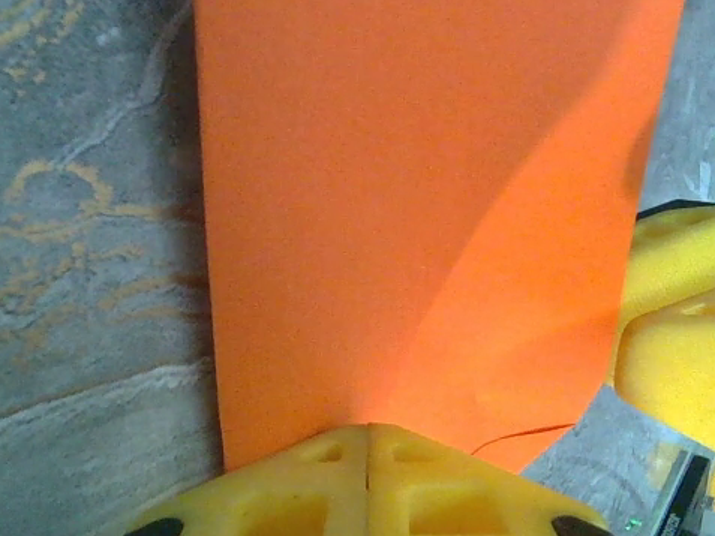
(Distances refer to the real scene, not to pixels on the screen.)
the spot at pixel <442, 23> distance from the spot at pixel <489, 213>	34 millimetres
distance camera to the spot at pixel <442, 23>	79 millimetres
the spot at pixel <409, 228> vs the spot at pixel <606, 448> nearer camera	the spot at pixel <409, 228>
